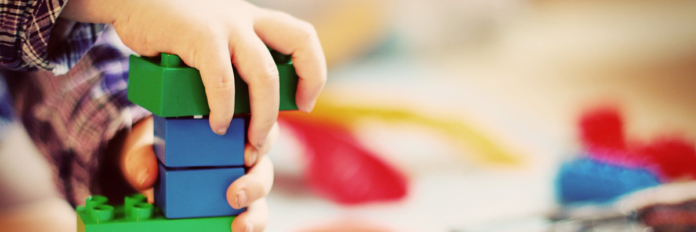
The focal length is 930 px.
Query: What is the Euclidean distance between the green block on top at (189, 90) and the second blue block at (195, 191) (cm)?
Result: It comes to 4.2 cm.
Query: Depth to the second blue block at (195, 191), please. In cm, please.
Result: Looks like 35.5 cm.
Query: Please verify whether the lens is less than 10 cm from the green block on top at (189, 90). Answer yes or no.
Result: no
